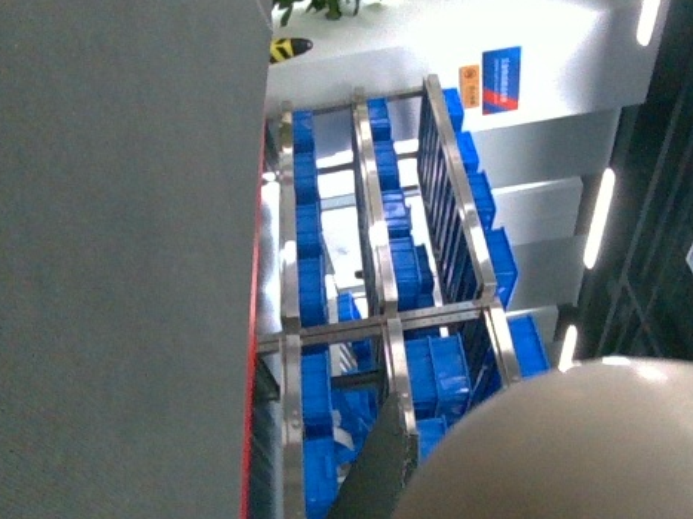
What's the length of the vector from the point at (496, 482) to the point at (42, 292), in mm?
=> 320
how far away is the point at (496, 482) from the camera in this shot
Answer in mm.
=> 75
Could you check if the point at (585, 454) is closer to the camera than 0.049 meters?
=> no
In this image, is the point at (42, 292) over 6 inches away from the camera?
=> yes
